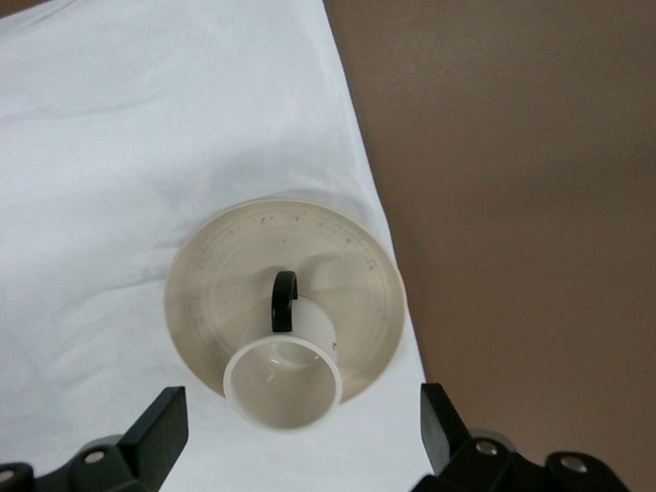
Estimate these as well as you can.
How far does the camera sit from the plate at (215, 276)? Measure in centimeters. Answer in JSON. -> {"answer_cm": 37.8}
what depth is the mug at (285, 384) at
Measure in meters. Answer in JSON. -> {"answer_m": 0.388}
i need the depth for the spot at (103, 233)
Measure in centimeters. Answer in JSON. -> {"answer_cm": 37.1}
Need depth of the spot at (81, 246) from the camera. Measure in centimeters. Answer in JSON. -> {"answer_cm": 37.5}
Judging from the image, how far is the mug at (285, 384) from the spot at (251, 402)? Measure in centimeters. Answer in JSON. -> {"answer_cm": 5.0}
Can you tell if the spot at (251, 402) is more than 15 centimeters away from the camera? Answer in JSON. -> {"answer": true}
